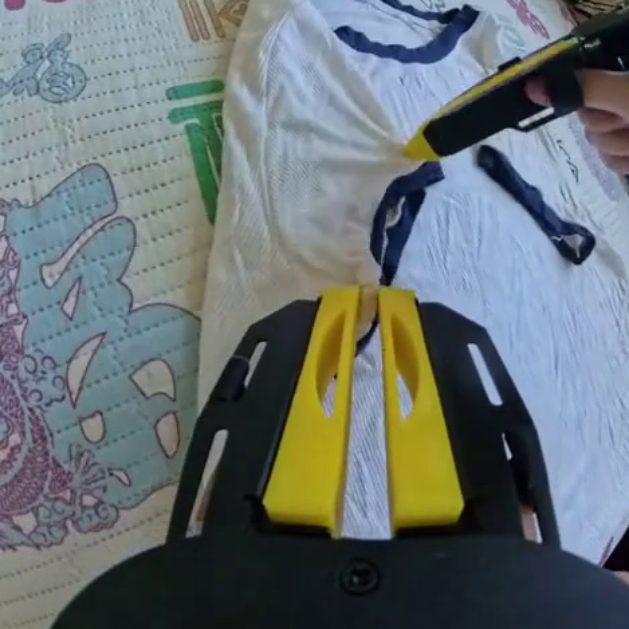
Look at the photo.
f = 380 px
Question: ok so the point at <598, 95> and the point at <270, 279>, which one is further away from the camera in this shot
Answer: The point at <270, 279>.

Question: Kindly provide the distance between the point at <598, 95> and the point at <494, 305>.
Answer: 184mm.

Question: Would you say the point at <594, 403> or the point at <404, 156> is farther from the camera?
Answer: The point at <594, 403>.

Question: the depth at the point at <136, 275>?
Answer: 190mm.

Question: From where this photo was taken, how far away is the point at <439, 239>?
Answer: 268mm.

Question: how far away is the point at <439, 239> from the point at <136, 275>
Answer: 207mm.

